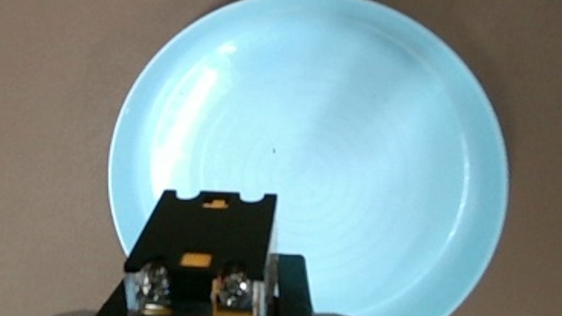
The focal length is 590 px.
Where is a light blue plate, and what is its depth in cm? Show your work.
Pixel: (318, 99)
Edges: (136, 81), (501, 224)
Apparent size = sqrt((501 - 136)**2 + (224 - 81)**2) = 392 px
Physical size ~ 17.9 cm
Depth = focal length * physical size / apparent size = 590 * 17.9 / 392 = 26.9 cm
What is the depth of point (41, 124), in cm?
29.6
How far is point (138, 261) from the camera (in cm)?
12.3
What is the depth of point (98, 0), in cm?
28.2
